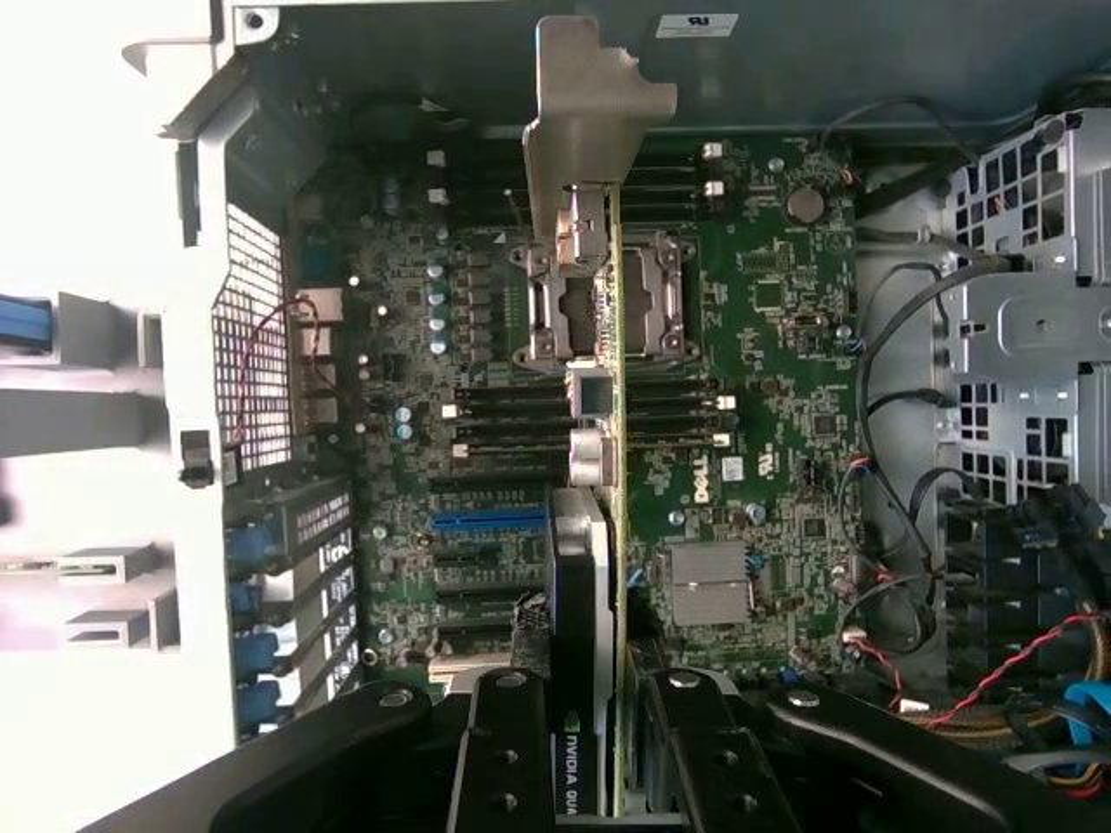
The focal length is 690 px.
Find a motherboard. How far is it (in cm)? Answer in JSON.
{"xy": [469, 356], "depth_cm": 37.5}
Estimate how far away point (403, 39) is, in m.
0.270
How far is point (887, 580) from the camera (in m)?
0.380
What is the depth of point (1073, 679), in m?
0.309
